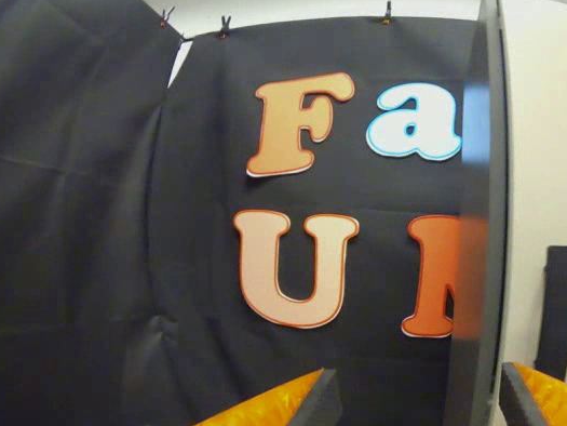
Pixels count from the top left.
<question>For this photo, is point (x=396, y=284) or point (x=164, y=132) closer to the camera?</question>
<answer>point (x=396, y=284)</answer>
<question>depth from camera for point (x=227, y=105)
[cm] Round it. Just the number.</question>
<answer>95</answer>
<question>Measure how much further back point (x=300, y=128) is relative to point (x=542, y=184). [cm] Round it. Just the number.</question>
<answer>62</answer>
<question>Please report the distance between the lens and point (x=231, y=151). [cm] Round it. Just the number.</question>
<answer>92</answer>
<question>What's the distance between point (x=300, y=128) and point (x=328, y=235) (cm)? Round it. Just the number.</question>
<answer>32</answer>
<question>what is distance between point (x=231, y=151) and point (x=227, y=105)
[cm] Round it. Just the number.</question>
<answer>17</answer>
